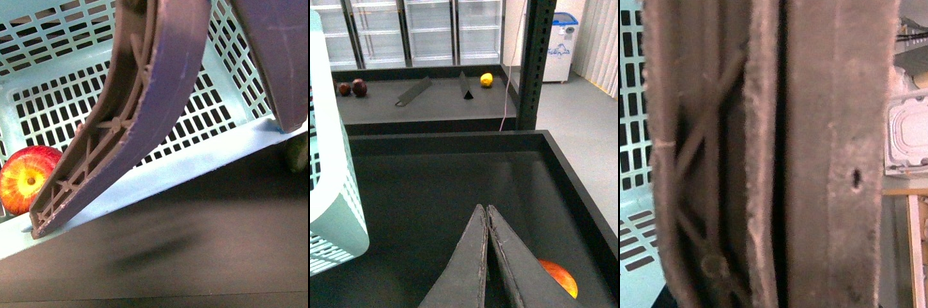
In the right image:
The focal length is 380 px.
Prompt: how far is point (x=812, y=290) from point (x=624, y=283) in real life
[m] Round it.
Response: About 0.25 m, straight-line.

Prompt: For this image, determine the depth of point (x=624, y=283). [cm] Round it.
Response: About 26 cm from the camera.

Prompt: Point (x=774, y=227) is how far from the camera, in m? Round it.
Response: Depth: 0.05 m.

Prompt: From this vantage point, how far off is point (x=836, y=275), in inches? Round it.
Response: The camera is 2 in from point (x=836, y=275).

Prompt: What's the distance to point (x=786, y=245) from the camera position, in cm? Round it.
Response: It's about 5 cm away.

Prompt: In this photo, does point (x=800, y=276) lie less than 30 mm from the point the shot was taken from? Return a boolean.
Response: false

